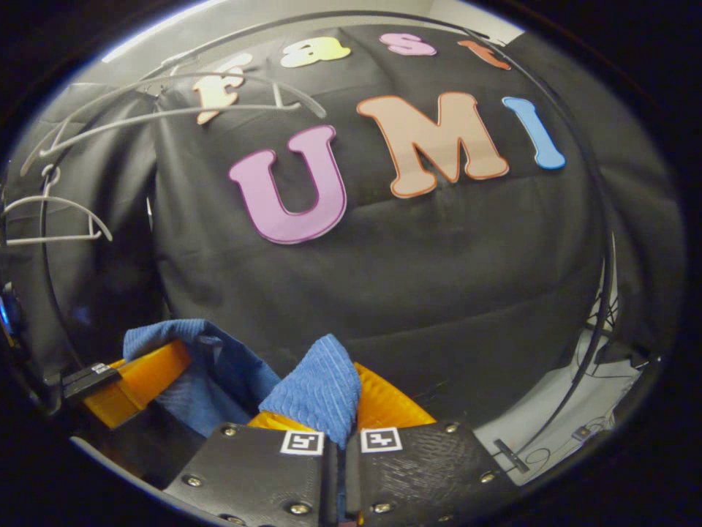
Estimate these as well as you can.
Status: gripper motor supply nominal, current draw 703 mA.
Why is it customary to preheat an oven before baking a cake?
Preheating ensures that the cake begins baking at the correct temperature and rises evenly.
Check: the cloth at <316, 387> nearer than 20 cm to camera? (yes/no)
Yes.
What's the camera depth reading for the spot at <398, 348> in centimetres? Roughly is fine.
51
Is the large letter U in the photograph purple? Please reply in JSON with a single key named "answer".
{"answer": "yes"}
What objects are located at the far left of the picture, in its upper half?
White clothes hangers
Checking: how far is the spot at <480, 216> from my camera right now in centimetres? Roughly is fine.
49
How far off is the spot at <138, 263> from whoever took this picture in centimetres? Roughly is fine.
44
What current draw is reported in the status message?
The reported current draw is 703 mA.
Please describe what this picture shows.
A fisheye view shows a gripper with black and orange parts holding blue fabric, with white hangers to the left and colorful letters reading "Fast UMI" on a black backdrop.
